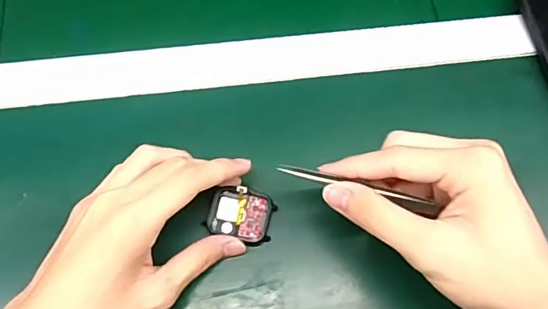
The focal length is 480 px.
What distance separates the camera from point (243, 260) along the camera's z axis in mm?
344

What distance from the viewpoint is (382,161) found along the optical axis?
27.3 centimetres

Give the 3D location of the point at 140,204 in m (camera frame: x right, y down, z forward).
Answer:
(-0.078, 0.029, 0.276)

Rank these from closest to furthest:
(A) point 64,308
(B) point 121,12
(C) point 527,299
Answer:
(C) point 527,299, (A) point 64,308, (B) point 121,12

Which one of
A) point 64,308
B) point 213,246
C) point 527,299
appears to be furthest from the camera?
point 213,246

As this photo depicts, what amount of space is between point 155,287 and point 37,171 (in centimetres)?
28.3

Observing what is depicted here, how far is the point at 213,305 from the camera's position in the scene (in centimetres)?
32.8

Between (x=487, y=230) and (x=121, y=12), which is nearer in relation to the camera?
(x=487, y=230)

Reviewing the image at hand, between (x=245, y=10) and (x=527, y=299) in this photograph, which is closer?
(x=527, y=299)

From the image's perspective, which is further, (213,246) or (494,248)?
(213,246)

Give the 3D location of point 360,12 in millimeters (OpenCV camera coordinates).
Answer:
(90, -146, 492)

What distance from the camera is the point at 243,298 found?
0.33 m

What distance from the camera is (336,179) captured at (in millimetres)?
291

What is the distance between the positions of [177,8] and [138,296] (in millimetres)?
297

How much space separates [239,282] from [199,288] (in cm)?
2.8

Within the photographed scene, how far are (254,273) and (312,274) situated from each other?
4.1cm

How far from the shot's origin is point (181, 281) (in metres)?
0.30

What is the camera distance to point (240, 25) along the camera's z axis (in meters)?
0.49

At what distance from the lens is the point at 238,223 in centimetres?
34.2

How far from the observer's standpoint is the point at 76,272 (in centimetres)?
27.8

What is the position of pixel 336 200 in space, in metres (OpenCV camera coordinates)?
(0.038, 0.028, 0.284)

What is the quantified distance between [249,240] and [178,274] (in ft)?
0.19

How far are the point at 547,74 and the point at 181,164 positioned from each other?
0.30 metres
